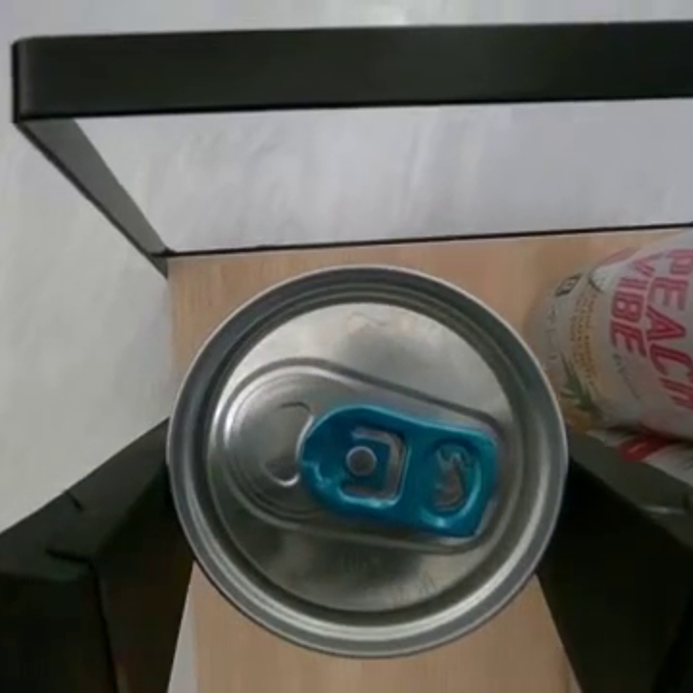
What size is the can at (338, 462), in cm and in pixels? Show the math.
Real span ≈ 5.2 cm
Edges: (170, 462), (564, 462)
Apparent span = 564 - 170 = 394 px
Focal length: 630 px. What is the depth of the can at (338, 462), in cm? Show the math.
Distance from the camera = focal length × real span / apparent span = 630 × 5.2 / 394 = 8.3 cm
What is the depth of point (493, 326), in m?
0.086
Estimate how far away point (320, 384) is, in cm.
8.7
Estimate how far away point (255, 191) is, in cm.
26.3
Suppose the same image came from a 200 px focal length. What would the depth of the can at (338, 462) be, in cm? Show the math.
Distance from the camera = focal length × real span / apparent span = 200 × 5.2 / 394 = 2.6 cm
